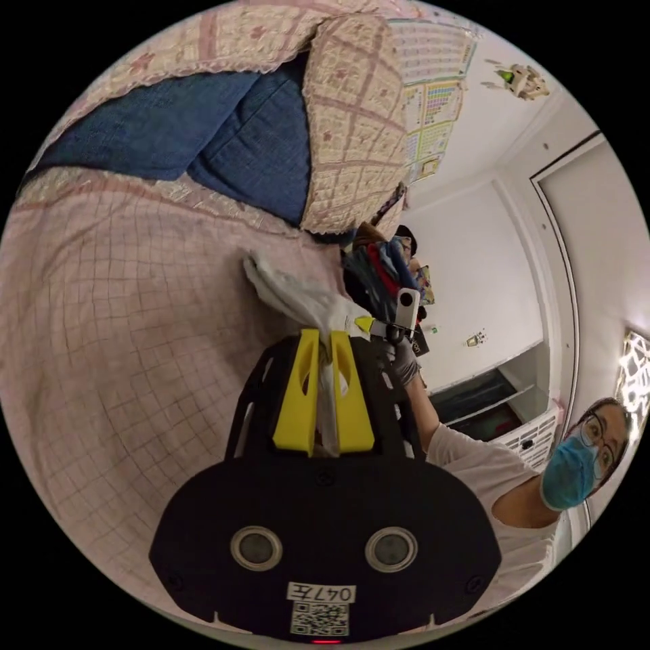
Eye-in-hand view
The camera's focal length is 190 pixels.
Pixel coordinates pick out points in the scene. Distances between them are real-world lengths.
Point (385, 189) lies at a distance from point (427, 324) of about 2806 mm.
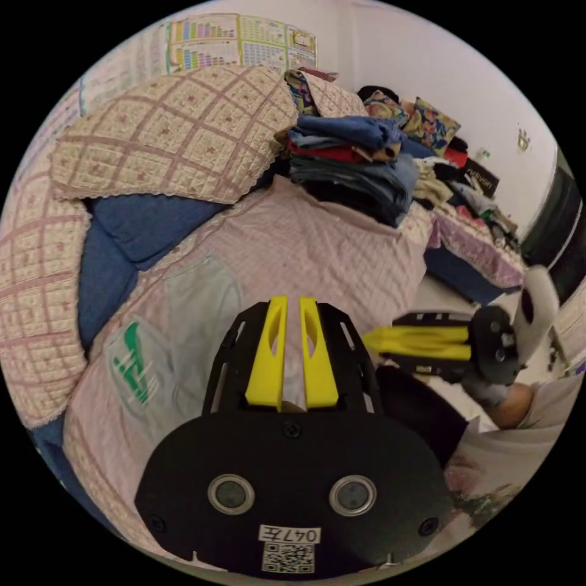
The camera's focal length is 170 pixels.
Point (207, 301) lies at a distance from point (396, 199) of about 740 mm.
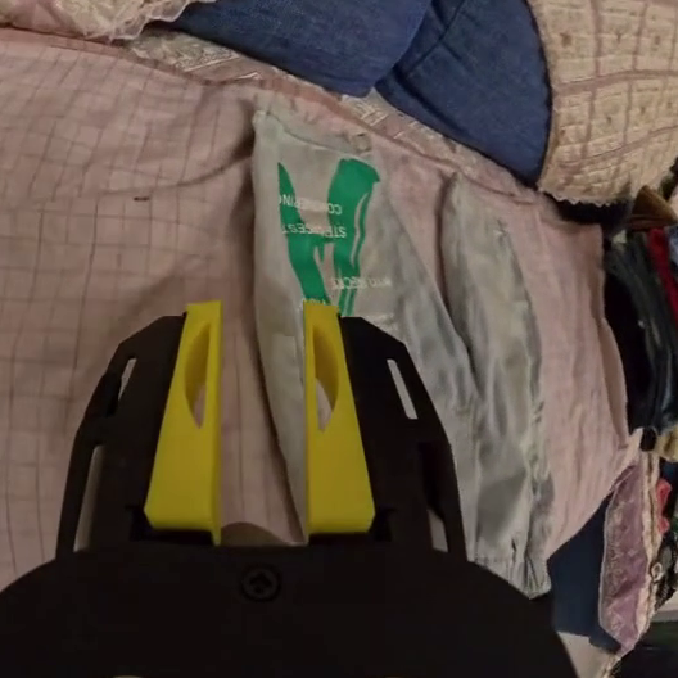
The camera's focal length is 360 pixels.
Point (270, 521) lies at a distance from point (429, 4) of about 792 mm.
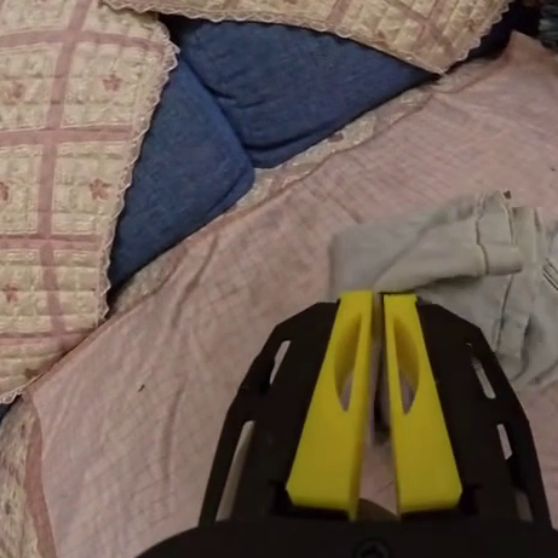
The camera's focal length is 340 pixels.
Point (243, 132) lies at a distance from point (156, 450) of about 659 mm.
